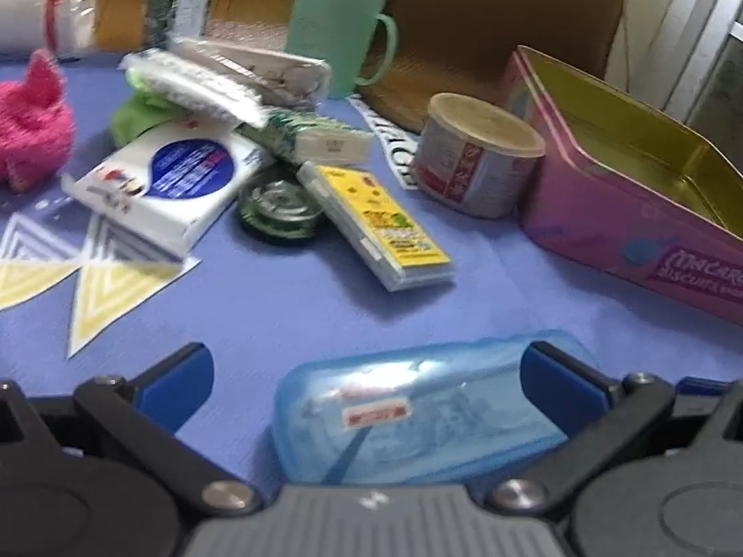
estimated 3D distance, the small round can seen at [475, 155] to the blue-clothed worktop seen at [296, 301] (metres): 0.152
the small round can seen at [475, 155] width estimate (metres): 0.079
